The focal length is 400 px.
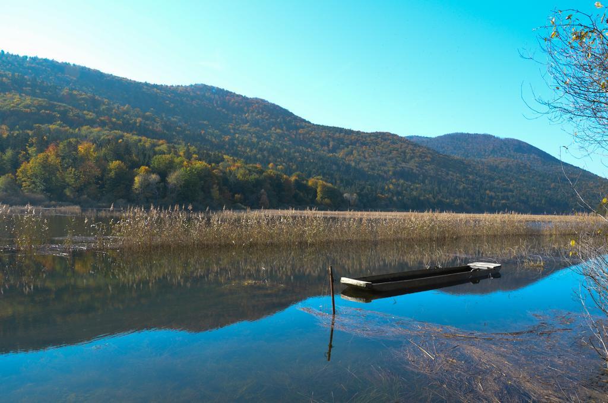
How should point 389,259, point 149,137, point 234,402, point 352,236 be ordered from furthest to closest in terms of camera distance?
point 149,137, point 352,236, point 389,259, point 234,402

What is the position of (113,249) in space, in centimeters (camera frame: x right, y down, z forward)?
(-686, 172, 1444)

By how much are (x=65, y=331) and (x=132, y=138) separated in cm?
6650

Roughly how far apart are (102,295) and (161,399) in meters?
5.08

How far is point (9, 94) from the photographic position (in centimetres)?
7688

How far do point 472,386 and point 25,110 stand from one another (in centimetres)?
8064

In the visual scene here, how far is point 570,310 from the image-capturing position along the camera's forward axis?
350 inches

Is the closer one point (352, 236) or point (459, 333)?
point (459, 333)

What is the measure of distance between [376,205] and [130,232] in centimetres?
6272

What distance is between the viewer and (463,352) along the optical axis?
5934mm

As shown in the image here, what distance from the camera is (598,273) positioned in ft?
17.8

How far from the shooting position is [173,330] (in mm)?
6719

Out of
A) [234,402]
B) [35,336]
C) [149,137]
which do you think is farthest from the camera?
[149,137]

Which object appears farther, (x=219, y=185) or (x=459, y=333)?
(x=219, y=185)

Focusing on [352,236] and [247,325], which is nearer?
[247,325]

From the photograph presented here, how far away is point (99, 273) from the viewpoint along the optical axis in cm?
1074

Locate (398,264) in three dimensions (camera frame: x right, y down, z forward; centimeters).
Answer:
(329, 221, 1402)

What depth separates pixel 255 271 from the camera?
11.8 meters

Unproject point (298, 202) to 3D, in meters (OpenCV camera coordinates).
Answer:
(-0.89, 0.14, 63.62)

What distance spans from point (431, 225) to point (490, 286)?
10.3 metres

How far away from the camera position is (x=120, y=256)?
13297 mm

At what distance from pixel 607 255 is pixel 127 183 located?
51.9 m

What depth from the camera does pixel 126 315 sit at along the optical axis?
750 centimetres
